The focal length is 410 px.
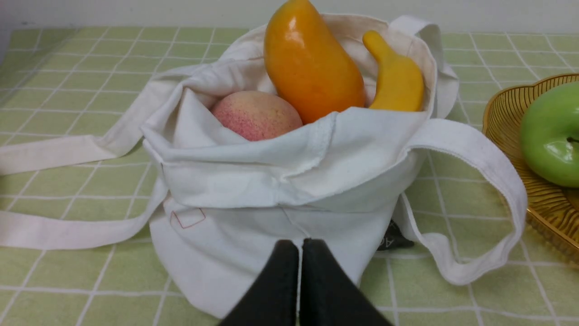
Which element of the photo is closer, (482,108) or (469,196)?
(469,196)

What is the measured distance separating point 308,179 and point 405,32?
0.14m

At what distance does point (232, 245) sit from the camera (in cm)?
23.8

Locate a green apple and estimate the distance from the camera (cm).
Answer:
[552, 136], 29.6 cm

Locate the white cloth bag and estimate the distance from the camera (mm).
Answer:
(289, 181), 213 mm

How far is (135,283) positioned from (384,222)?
6.41 inches

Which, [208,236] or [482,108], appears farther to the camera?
[482,108]

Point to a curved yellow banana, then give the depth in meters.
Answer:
[395,77], 0.274 meters

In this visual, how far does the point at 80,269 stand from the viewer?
272 millimetres

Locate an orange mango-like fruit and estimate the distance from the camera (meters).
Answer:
(310, 61), 0.268 meters

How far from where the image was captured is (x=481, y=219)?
307 millimetres

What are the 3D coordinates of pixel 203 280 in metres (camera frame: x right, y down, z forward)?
(-0.052, 0.067, 0.243)

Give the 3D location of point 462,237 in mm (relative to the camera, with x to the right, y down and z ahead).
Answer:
(123, 49, 294)

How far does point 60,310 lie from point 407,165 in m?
0.22

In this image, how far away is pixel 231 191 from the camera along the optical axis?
0.21 metres

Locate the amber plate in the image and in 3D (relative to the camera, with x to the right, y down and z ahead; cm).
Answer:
[505, 106], at (18.9, -5.5, 36.4)

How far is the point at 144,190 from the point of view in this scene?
32.9 cm

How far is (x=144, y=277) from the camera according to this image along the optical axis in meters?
0.27

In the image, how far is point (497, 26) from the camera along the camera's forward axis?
1.847 ft

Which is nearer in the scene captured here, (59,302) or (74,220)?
(59,302)

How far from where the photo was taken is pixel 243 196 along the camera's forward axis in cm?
20.8

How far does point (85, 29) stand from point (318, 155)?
493 mm

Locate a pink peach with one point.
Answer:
[255, 116]
